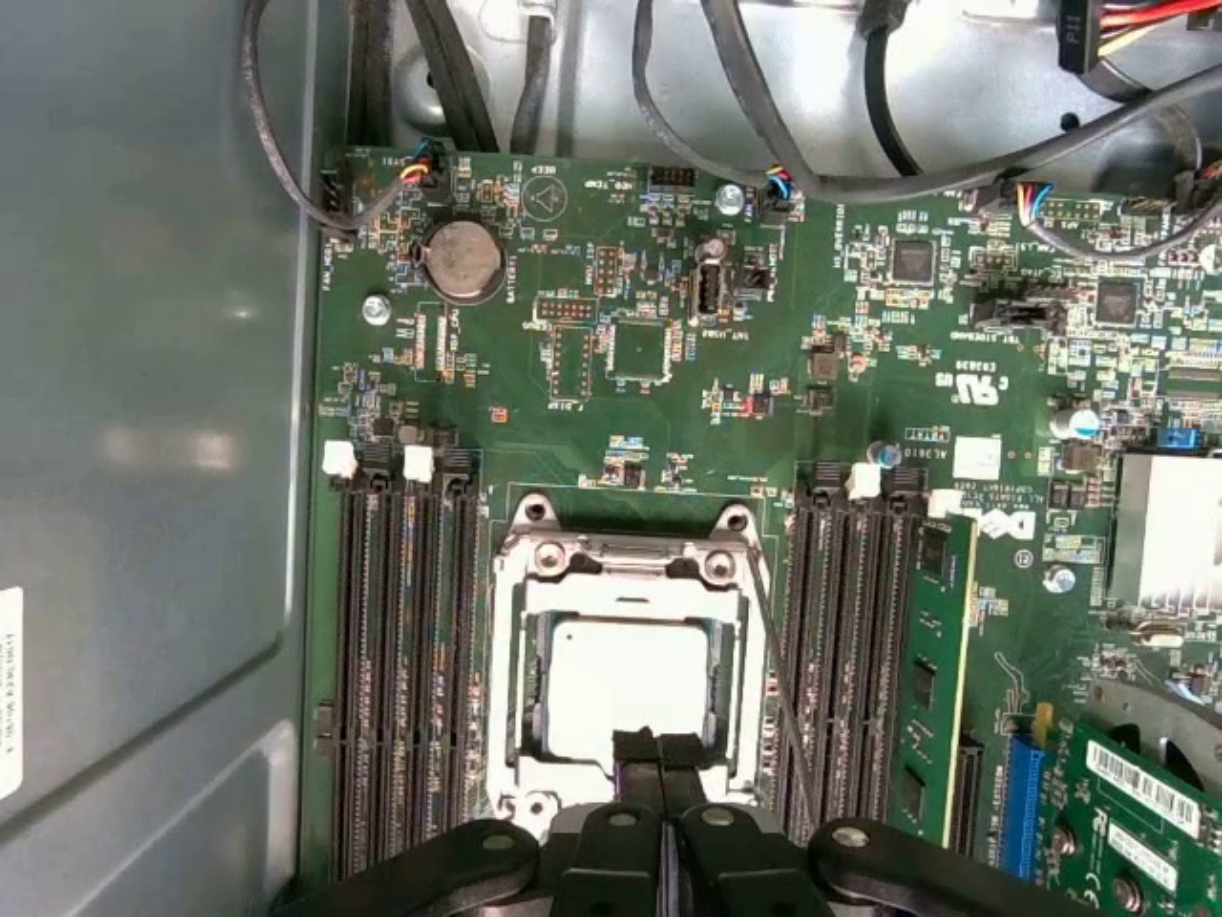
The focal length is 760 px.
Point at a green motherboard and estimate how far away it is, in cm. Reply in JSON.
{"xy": [642, 348], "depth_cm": 20.7}
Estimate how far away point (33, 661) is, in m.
0.111
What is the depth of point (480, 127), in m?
0.214
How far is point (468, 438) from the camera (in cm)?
20.8
